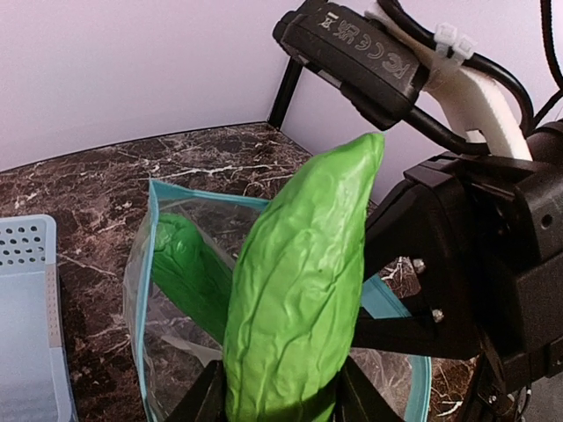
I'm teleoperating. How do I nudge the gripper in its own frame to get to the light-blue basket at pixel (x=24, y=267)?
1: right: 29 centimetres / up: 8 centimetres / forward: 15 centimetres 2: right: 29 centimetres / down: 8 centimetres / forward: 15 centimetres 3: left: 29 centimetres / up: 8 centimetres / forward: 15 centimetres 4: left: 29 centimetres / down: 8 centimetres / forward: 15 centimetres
4
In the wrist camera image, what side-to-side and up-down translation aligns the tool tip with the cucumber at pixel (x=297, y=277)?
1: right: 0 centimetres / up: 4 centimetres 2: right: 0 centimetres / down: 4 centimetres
1
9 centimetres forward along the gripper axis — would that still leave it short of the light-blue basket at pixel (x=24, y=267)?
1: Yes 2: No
1
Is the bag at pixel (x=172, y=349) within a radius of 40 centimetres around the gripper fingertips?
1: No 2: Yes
2
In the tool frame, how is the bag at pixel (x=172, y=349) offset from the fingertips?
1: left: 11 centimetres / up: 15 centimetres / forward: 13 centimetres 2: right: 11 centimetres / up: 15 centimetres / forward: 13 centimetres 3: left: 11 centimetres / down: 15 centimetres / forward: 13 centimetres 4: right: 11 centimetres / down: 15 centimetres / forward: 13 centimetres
3
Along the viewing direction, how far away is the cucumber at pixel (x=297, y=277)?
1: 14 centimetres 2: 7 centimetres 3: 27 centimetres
2
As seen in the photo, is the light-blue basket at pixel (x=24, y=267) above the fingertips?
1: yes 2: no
1
